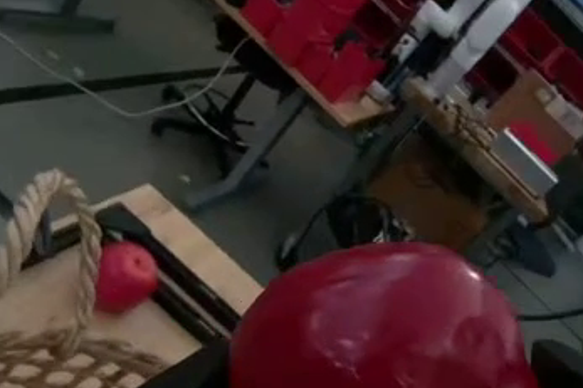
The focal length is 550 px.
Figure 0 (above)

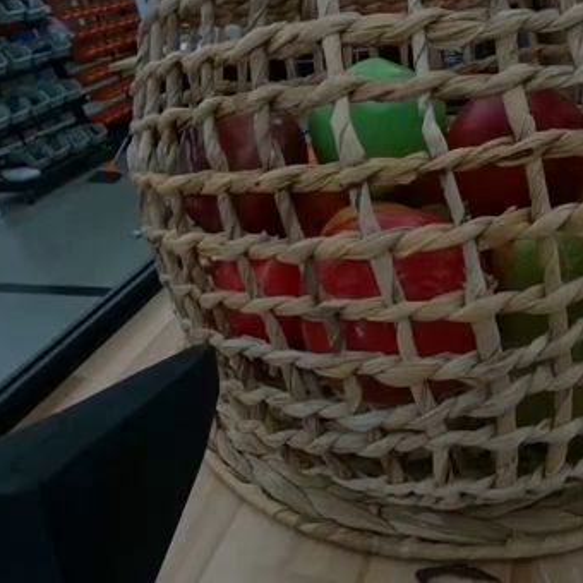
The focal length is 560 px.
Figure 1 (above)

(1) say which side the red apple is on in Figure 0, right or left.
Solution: left
